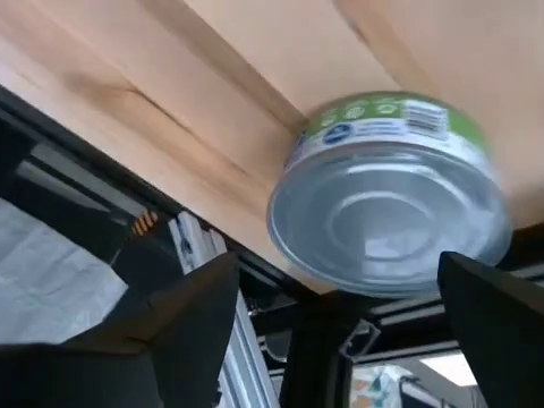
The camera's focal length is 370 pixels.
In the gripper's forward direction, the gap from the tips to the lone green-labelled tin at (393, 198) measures 0.023 m.
